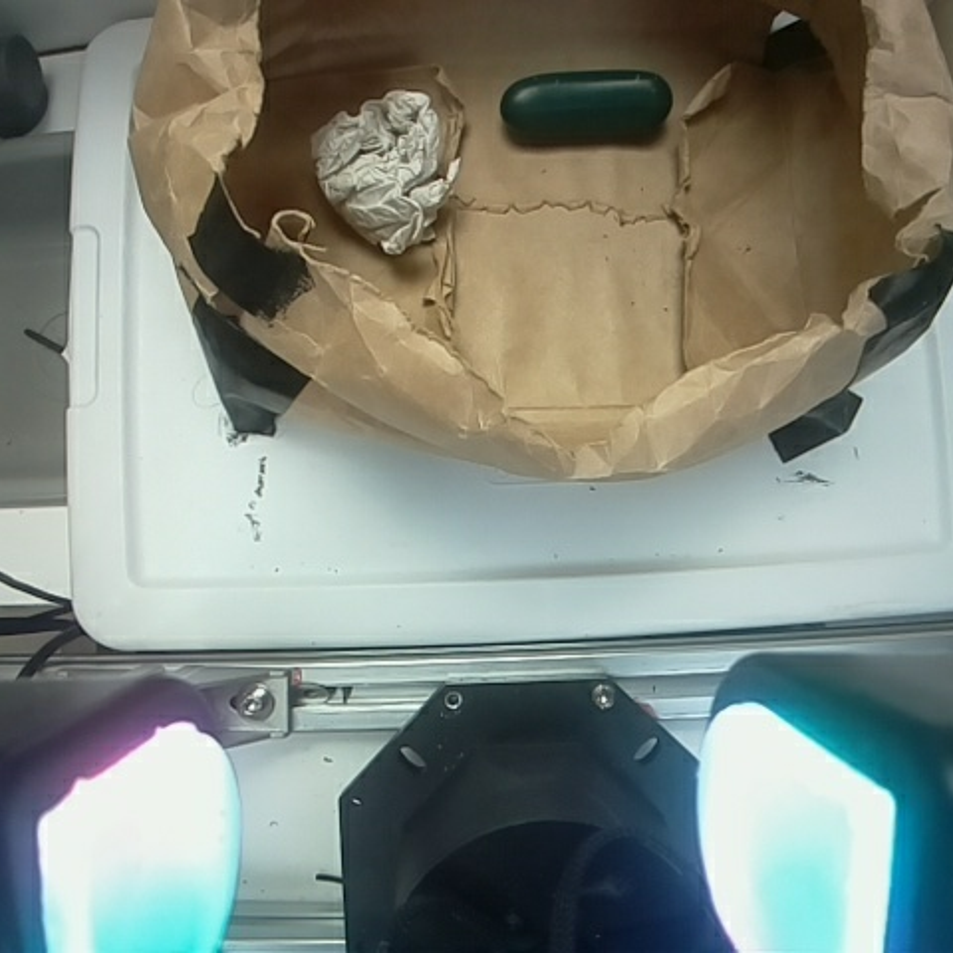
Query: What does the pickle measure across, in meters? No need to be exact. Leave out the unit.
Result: 0.03
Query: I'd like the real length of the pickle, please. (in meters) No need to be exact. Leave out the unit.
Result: 0.07
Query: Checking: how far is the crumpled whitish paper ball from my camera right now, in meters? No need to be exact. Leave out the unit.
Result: 0.26
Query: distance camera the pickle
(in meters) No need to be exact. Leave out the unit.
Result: 0.28
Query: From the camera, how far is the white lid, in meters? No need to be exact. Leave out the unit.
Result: 0.28
